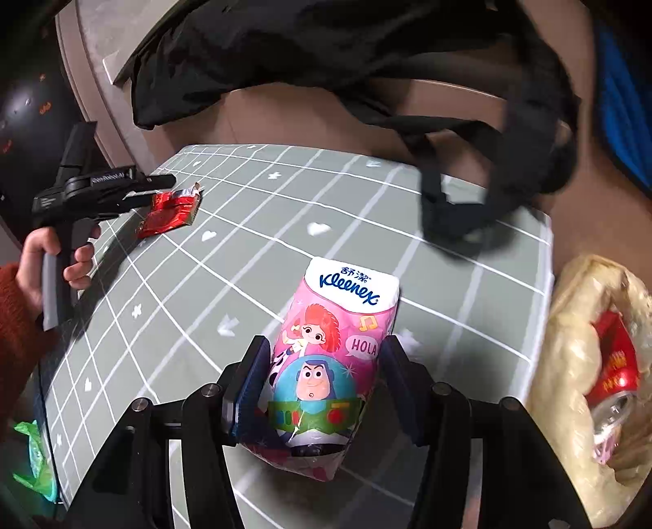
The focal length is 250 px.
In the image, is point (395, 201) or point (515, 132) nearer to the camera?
point (515, 132)

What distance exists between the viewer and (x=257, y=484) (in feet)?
0.30

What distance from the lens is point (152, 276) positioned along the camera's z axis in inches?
7.80

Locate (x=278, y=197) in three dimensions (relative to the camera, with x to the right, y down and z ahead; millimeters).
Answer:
(-44, -75, 229)

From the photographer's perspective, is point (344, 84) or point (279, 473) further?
point (344, 84)

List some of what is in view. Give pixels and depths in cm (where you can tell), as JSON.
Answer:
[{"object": "yellowish trash bag", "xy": [579, 366]}, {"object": "pink Kleenex tissue pack", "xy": [330, 358], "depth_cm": 10.2}, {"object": "red can", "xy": [611, 374]}, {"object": "black bag", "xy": [326, 53]}, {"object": "mat", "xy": [245, 228], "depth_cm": 21.0}, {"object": "blue cloth", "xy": [624, 102]}]

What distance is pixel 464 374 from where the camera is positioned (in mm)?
111

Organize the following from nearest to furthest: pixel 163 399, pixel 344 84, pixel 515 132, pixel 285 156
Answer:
pixel 515 132 → pixel 163 399 → pixel 344 84 → pixel 285 156

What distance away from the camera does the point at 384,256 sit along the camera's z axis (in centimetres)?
16.6

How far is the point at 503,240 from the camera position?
152 millimetres

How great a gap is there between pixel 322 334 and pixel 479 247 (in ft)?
0.42

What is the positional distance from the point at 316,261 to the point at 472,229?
0.291 ft

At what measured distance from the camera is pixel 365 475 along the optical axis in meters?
0.09

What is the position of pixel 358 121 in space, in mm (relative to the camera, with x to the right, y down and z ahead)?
(35, -159, 222)

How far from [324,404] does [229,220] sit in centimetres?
19.1

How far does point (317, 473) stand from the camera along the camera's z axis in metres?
0.08

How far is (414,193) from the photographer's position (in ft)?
0.64

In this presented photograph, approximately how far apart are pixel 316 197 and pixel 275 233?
0.170 feet
